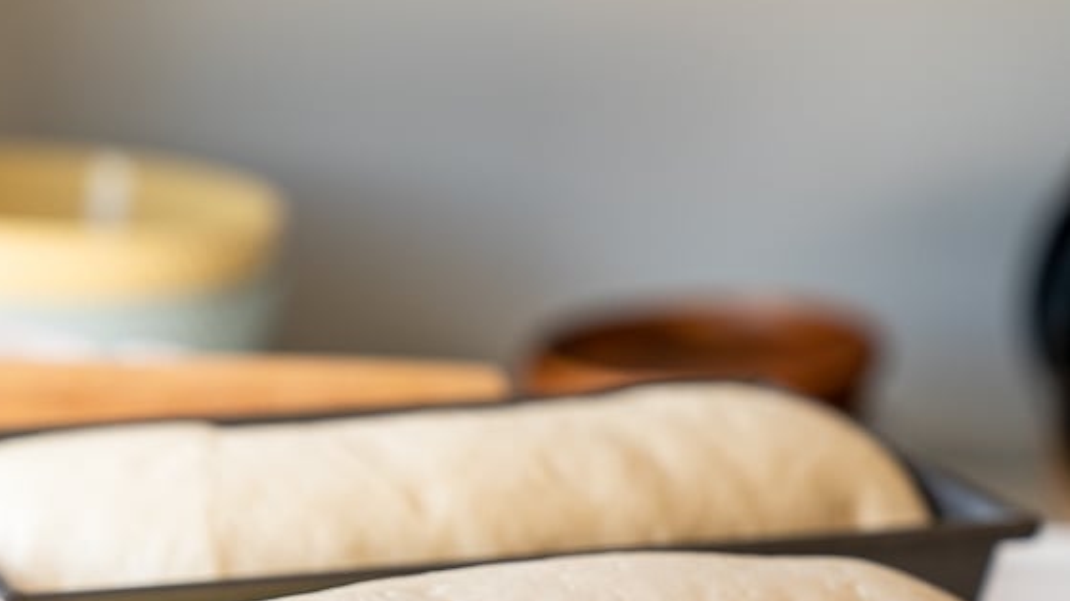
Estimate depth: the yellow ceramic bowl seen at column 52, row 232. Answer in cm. It's about 108.7 centimeters away.
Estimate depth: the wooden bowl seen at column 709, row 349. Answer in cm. It's about 134.8 centimeters away.
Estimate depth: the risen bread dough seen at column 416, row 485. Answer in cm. It's about 70.5 centimeters away.
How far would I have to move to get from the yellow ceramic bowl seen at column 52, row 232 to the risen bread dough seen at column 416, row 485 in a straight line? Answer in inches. Just about 16.3 inches.
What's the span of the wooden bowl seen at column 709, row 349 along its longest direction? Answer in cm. Roughly 14.3 centimeters at its longest.
